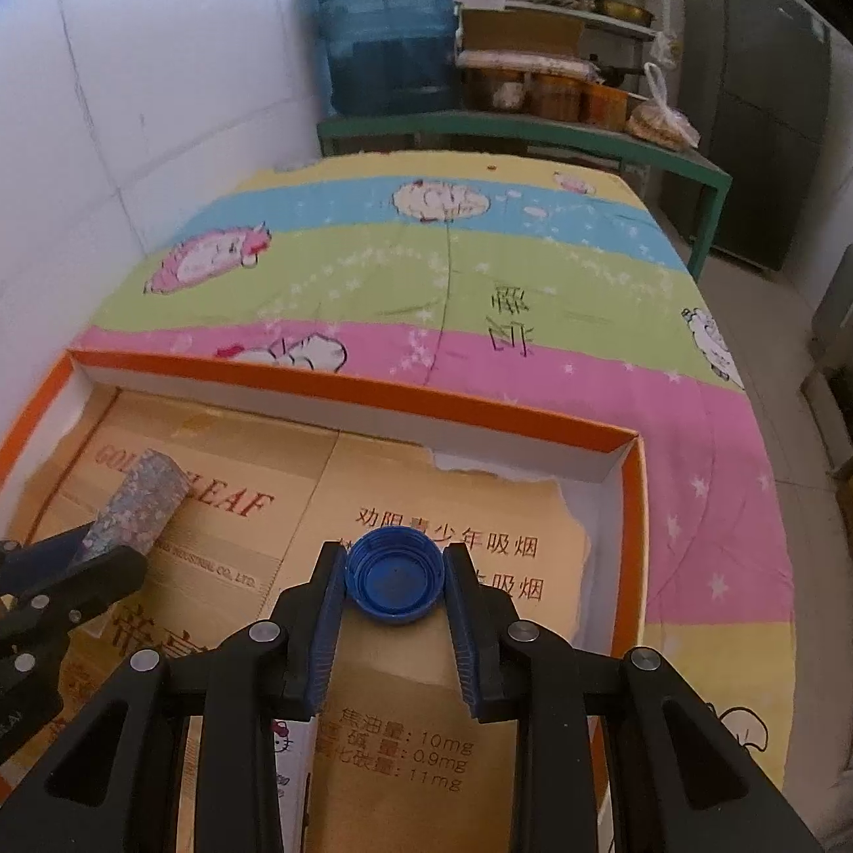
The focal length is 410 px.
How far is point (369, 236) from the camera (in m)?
0.27
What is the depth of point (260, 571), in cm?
13.4
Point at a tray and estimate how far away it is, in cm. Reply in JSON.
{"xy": [628, 525], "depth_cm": 11.0}
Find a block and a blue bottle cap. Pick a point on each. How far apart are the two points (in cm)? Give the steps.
Block: pixel (142, 502), depth ~ 13.3 cm
Blue bottle cap: pixel (395, 581), depth ~ 12.4 cm
Offset across the image ~ 9.9 cm
Depth offset = 13.3 - 12.4 = 0.9 cm
Distance = sqrt(offset across the image**2 + depth offset**2) = sqrt(9.9**2 + 0.9**2) = 9.9 cm
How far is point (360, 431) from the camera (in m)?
0.16
